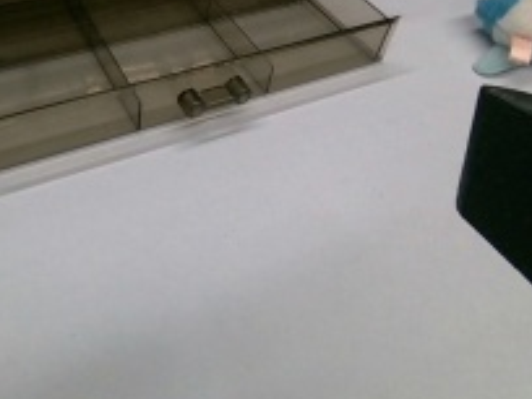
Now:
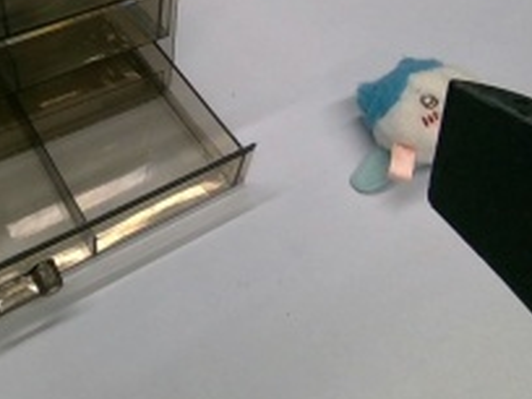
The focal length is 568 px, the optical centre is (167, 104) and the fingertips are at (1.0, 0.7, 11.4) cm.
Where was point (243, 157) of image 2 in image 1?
[389, 27]
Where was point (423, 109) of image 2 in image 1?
out of view
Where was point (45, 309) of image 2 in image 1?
[232, 121]
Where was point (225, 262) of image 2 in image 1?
[373, 107]
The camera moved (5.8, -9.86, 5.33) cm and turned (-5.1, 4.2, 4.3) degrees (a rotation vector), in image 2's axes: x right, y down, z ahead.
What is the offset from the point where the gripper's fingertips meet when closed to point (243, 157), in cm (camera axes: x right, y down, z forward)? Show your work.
In image 1: (389, 27)
Lens distortion: small
Without the rotation = (389, 27) rotated by (5.1, -4.2, -4.3) degrees = (337, -37)
Parallax in y = -37 - 157 = -194 px
Pixels from centre = -37 - 104 = -141 px
Depth = (focal length * move down - pixels from centre * move ahead) / parallax = (568 * (-9.86) - (-141) * 5.33) / (-194) = (-5600.48 - (-751.53)) / (-194) = -4848.95 / (-194) = 25.0 cm
Right of the camera = (x - centre x) * depth / focal length = (243 - 167) * 25.0 / 568 = 3.3 cm
Down from the camera = (y - centre y) * depth / focal length = (157 - 104) * 25.0 / 568 = 2.3 cm
From the fingertips = (right, down, depth) - fingertips = (3.3, 2.3, 25.0) - (1.0, 0.7, 11.4) = (2.3, 1.6, 13.6) cm
Between the fingers? no
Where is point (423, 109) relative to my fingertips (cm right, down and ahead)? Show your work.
In image 1: out of view, so can't triangulate
Estimated depth ~ 26.7 cm
Right of the camera = (x - centre x) * depth / focal length = (423 - 167) * 26.7 / 568 = 12.0 cm
Down from the camera = (y - centre y) * depth / focal length = (109 - 104) * 26.7 / 568 = 0.2 cm
From the fingertips = (right, down, depth) - fingertips = (12.0, 0.2, 26.7) - (1.0, 0.7, 11.4) = (11.0, -0.5, 15.3) cm
Between the fingers? no
